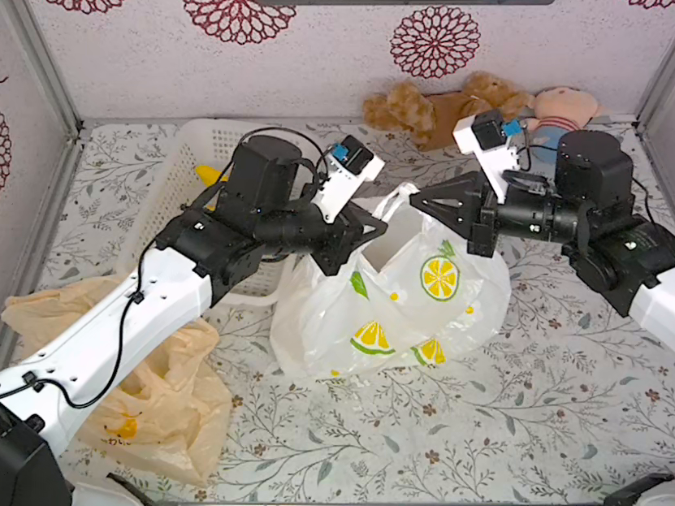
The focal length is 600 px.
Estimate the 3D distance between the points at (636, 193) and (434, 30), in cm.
48.6
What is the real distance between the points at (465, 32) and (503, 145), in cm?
58.3
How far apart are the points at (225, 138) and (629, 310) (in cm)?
75.2
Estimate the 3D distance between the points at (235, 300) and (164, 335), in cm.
33.5
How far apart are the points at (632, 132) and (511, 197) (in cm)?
74.8
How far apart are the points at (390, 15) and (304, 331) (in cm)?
60.4
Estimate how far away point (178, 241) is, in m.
0.55
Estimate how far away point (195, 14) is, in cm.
109.1
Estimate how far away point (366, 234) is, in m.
0.73
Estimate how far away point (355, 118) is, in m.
1.27
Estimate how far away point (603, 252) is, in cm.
55.9
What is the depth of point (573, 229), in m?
0.61
